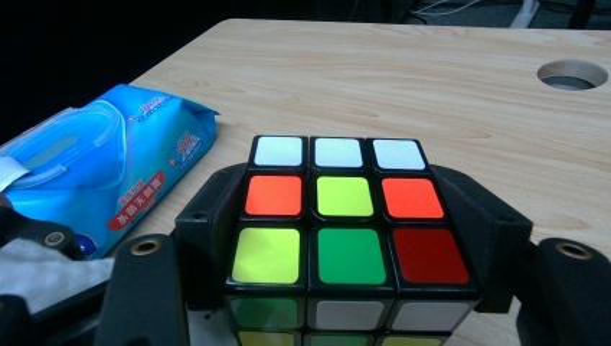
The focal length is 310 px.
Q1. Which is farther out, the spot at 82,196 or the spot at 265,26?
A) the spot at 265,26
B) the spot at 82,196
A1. A

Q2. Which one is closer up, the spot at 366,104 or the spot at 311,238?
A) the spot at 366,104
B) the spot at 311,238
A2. B

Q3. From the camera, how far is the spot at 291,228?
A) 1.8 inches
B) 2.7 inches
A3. B

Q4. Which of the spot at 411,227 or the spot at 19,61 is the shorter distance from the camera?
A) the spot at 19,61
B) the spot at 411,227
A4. B

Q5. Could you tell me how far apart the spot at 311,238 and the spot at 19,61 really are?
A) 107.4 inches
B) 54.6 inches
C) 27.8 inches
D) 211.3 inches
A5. C

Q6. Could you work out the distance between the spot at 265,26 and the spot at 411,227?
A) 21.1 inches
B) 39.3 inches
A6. A

